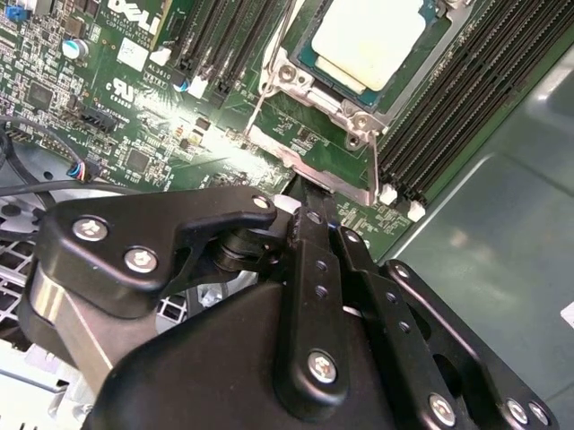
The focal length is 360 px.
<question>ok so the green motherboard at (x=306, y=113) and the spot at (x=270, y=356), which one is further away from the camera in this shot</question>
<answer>The green motherboard at (x=306, y=113) is further away.</answer>
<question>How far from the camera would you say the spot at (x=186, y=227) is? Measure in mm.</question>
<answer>I'd estimate 90 mm.</answer>
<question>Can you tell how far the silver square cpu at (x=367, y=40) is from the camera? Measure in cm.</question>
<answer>17.0 cm.</answer>
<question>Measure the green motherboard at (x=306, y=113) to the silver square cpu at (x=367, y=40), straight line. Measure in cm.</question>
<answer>I get 4.7 cm.</answer>
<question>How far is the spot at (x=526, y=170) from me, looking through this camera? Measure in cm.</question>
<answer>Approximately 16.8 cm.</answer>
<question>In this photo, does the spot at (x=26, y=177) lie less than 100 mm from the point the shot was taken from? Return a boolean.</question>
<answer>False</answer>
